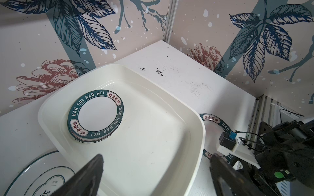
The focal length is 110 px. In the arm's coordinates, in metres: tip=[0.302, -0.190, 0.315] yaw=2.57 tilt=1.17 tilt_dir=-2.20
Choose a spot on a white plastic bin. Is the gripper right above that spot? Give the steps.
White plastic bin: pixel (152, 135)
Going straight down, the gripper lands at: (142, 184)
Error right in the picture ≈ 0.029 m
Error up in the picture ≈ 0.135 m
Picture right, in the arm's axes = (cos(yaw), sin(yaw)) = (cos(2.57), sin(2.57)) = (-0.841, 0.541)
Picture up, in the arm's axes = (-sin(yaw), cos(yaw)) = (-0.541, -0.841)
Move = error right × picture right + error up × picture up = 0.029 × (-0.841, 0.541) + 0.135 × (-0.541, -0.841) = (-0.097, -0.098) m
Goal = tip + move = (0.302, -0.190) + (-0.097, -0.098) = (0.205, -0.288) m
Distance to move = √((-0.097)² + (-0.098)²) = 0.138 m
Lined up (within 0.02 m)? 0.138 ≥ 0.02, so no
